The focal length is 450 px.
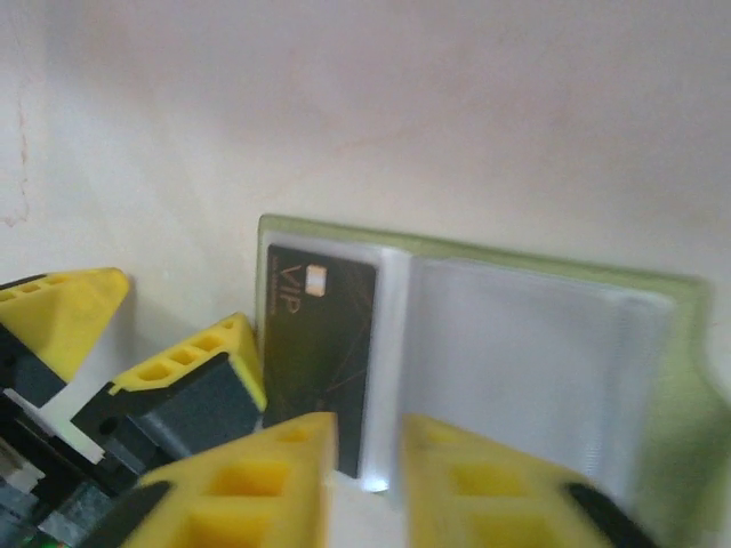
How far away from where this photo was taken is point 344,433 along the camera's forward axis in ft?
0.58

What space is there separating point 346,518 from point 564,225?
0.15 metres

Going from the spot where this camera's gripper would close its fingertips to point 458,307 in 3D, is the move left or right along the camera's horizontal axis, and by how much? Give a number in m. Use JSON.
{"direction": "right", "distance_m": 0.030}

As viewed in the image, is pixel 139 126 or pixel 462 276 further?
pixel 139 126

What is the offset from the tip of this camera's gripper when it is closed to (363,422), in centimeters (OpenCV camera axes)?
(-0.1, 2.4, 7.9)

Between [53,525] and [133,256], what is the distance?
145 mm

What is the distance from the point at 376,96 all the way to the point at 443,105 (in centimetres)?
2.6

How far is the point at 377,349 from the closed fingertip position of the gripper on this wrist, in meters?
0.07

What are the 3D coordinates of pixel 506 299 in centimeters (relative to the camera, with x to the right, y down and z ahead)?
(4.5, 0.8, 14.0)

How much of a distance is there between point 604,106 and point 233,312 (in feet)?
0.56

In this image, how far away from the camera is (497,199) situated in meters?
0.14

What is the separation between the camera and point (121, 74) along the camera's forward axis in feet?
0.77

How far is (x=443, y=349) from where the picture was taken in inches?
6.02

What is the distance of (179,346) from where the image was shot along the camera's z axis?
0.17 meters

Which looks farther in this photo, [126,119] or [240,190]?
[126,119]

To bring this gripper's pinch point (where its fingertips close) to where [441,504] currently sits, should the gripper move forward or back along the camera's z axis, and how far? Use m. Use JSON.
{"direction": "back", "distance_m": 0.034}

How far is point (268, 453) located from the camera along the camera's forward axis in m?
0.07

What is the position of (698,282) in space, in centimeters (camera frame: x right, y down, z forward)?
(8.9, 0.2, 11.8)

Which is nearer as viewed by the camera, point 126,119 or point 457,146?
point 457,146

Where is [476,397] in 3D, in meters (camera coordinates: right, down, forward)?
(0.038, 0.041, 0.149)

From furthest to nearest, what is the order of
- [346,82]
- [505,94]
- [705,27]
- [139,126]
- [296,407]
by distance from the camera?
[139,126] → [296,407] → [346,82] → [505,94] → [705,27]

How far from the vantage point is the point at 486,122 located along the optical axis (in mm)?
142

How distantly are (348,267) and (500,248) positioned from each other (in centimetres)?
5.4

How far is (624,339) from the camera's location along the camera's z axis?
0.408ft

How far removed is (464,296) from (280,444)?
0.09 meters

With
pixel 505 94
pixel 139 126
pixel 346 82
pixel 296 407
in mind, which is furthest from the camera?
pixel 139 126

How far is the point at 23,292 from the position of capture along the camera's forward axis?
21.2 centimetres
